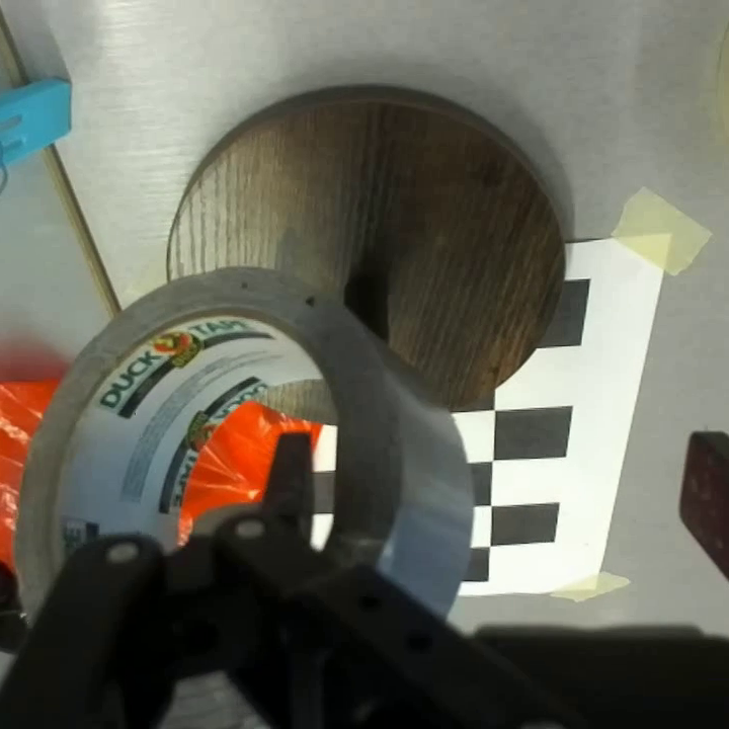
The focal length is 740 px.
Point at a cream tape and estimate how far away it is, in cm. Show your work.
Pixel: (655, 231)
Opposite edges: (643, 256), (675, 208)
Span in the image = sqrt((675 - 643)^2 + (256 - 208)^2) = 58 px
Actual span: about 2.4 cm
Depth = focal length * actual span / span in the image = 740 * 2.4 / 58 = 30.6 cm
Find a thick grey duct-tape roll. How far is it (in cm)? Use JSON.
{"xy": [232, 332], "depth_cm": 18.0}
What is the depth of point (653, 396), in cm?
38.3
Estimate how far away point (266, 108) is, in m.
0.282
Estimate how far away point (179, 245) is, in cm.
31.2
